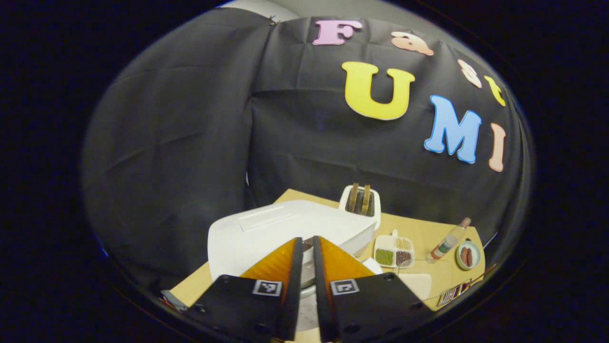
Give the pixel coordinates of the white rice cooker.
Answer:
(266, 229)

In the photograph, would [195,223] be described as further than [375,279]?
Yes

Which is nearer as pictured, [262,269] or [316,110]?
[262,269]

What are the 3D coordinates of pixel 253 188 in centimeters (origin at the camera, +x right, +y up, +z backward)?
(-35.8, -11.7, -100.3)

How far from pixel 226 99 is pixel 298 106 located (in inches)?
14.93

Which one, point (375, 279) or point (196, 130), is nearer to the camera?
point (375, 279)

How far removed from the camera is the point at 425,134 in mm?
517

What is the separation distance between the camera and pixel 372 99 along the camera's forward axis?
564 millimetres

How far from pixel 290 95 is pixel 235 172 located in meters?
0.569

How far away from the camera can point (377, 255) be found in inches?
16.34

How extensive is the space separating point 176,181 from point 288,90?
2.471 feet

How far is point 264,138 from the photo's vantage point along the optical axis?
2.716 ft

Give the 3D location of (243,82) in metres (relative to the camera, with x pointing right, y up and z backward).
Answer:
(-0.339, 0.569, -0.642)

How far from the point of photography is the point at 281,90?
684 mm

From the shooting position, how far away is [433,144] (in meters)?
0.510

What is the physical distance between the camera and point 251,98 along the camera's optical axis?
2.446 ft

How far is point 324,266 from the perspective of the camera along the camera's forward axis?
0.308 feet

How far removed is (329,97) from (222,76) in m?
0.557
